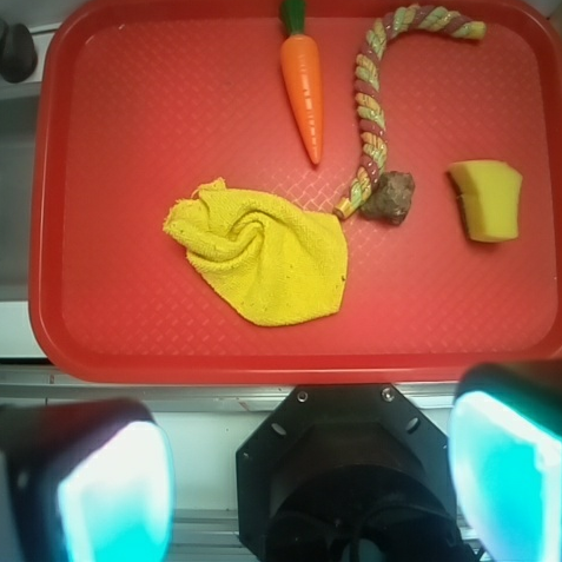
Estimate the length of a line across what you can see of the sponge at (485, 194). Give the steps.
Actual span ≈ 5.6 cm
Edges: (485, 160), (485, 242)
Span in the image = 242 − 160 = 82 px
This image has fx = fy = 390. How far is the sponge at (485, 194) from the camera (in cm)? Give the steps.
Depth = focal length × actual span / span in the image = 390 × 5.6 / 82 = 26.6 cm
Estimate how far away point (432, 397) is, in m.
0.283
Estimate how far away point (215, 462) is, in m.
0.273
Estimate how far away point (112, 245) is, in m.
0.277
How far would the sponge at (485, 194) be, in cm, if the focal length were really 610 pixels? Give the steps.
Depth = focal length × actual span / span in the image = 610 × 5.6 / 82 = 41.7 cm
